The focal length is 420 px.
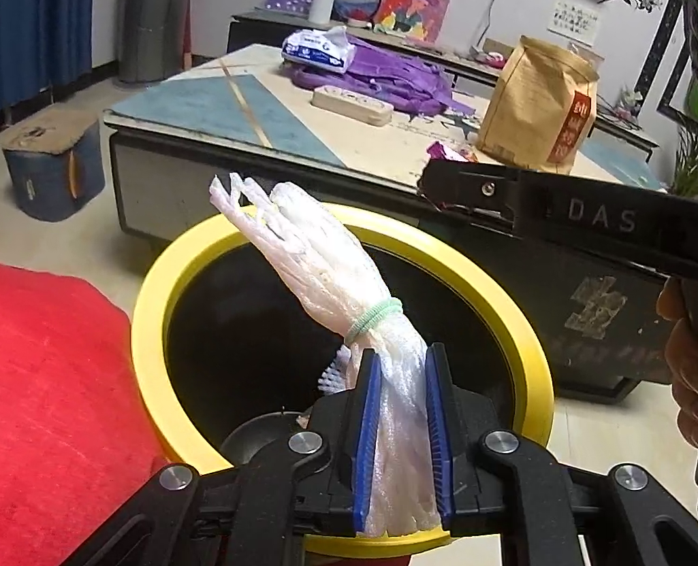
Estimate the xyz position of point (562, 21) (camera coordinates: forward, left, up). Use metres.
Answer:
(1.519, -0.981, 1.249)

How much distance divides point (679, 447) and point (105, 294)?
4.885ft

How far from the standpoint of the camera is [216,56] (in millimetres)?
2096

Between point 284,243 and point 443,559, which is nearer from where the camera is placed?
point 284,243

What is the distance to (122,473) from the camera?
0.137m

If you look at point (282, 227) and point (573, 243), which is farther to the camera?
point (282, 227)

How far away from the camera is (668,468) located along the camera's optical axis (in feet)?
2.393

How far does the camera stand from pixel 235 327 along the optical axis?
344 mm

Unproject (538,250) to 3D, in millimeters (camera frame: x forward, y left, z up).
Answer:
(607, -294, 49)

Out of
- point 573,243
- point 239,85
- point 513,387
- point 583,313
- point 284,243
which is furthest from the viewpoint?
point 239,85

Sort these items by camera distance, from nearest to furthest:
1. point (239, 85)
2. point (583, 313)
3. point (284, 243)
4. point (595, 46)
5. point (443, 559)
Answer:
point (284, 243) < point (443, 559) < point (583, 313) < point (239, 85) < point (595, 46)

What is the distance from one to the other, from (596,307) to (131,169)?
35.21 inches

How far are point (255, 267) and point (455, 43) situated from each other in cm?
187.8

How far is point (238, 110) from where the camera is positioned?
28.07 inches

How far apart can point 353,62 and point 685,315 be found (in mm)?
965

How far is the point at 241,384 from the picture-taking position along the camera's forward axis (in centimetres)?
40.3

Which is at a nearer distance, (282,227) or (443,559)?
(282,227)

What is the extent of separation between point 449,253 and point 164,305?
230mm

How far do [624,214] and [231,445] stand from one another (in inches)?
17.03

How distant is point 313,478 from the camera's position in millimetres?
74

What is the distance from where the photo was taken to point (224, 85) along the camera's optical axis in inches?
31.73

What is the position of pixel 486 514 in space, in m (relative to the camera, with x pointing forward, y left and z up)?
(0.064, -0.023, -0.042)

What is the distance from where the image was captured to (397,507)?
104 millimetres
